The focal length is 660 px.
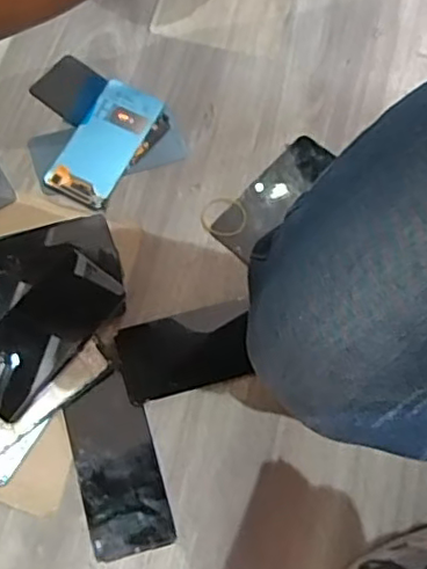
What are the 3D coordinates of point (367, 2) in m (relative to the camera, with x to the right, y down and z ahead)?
(0.181, -0.341, 0.810)

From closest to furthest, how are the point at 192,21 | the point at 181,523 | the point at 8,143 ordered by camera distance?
the point at 181,523 → the point at 8,143 → the point at 192,21

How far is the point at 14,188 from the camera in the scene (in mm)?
663

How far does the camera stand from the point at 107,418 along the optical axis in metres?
0.595

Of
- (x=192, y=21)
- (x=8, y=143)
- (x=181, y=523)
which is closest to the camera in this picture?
(x=181, y=523)

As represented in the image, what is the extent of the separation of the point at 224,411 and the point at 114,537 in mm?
144

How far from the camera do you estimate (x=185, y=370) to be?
62.4 centimetres

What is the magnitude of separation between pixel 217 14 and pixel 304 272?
0.511m

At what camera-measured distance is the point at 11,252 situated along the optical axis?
626 mm

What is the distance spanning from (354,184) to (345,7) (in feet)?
1.650

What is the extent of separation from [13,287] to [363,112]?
0.428m

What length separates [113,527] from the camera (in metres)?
0.564

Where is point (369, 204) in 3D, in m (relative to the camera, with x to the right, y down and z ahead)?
(0.083, -0.044, 0.374)

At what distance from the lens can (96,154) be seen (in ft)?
2.276

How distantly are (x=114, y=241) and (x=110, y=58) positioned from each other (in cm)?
23.6

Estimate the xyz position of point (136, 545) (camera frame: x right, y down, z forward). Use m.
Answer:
(-0.067, 0.217, 0.563)

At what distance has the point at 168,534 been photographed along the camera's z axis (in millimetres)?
570

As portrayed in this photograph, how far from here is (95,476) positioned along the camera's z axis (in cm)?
57.6

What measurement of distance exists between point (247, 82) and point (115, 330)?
330mm

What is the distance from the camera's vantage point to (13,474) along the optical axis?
560 millimetres

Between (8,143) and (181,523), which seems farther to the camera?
(8,143)
